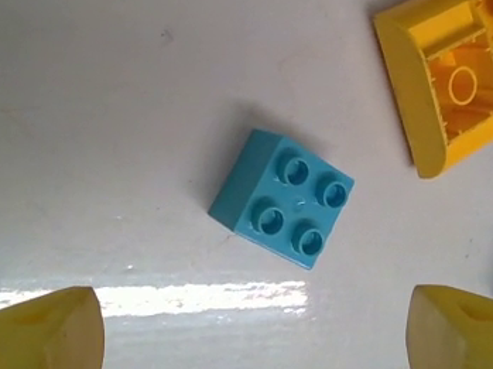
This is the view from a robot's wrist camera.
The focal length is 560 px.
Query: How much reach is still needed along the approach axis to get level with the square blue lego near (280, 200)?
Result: 6.7 centimeters.
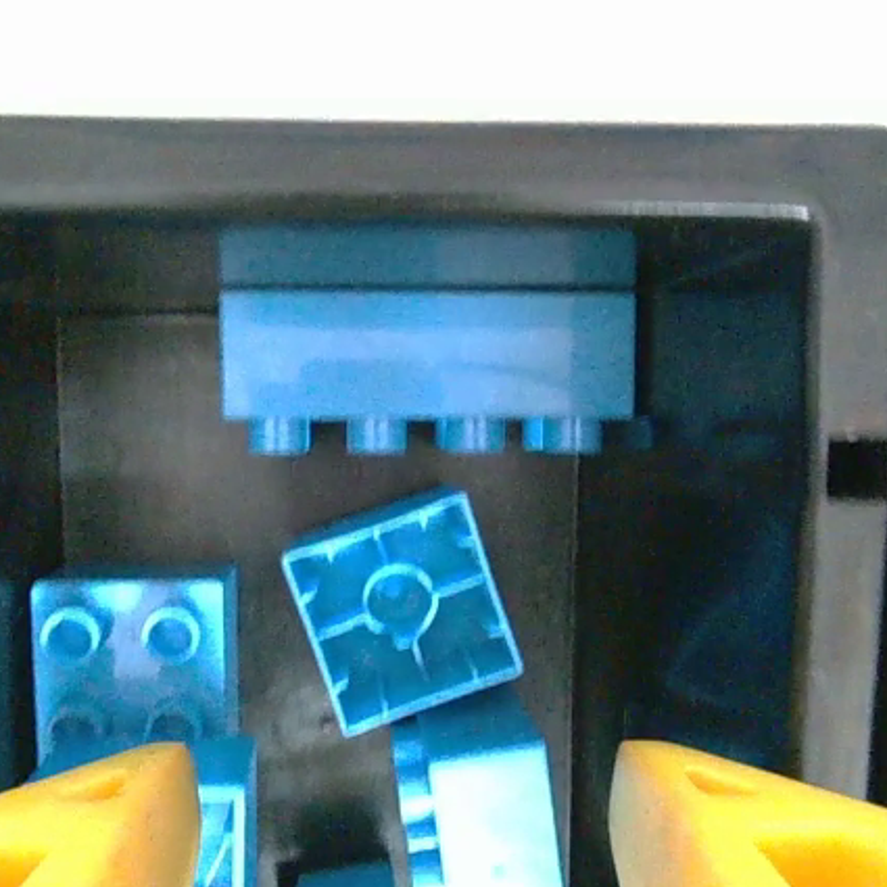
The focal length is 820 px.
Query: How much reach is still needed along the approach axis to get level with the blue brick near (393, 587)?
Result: 4.7 centimeters.
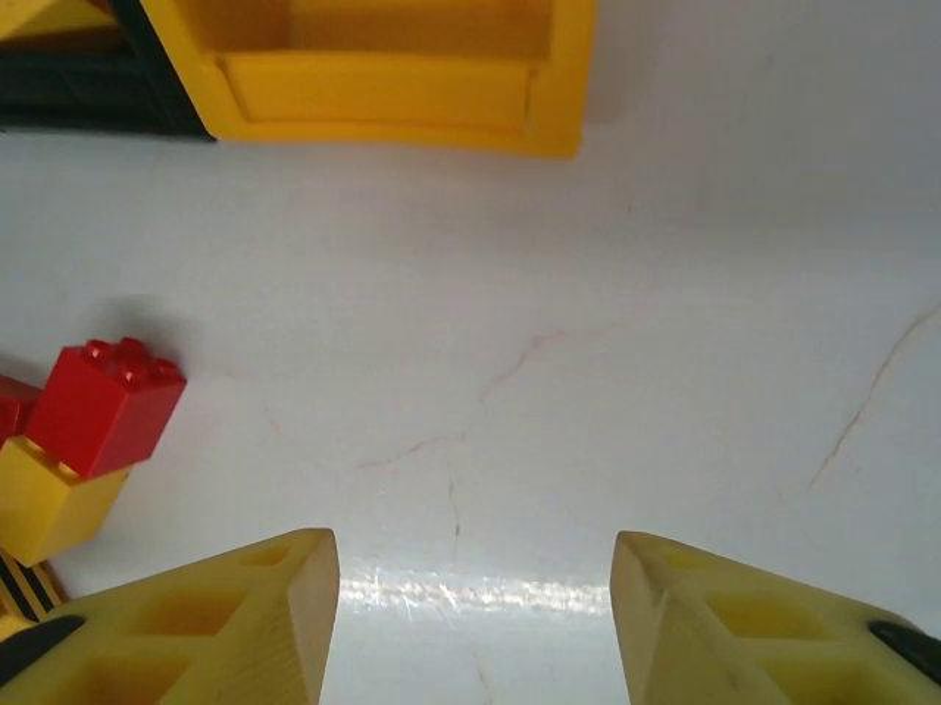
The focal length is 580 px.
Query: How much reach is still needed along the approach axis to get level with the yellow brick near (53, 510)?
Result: 9.1 centimeters.
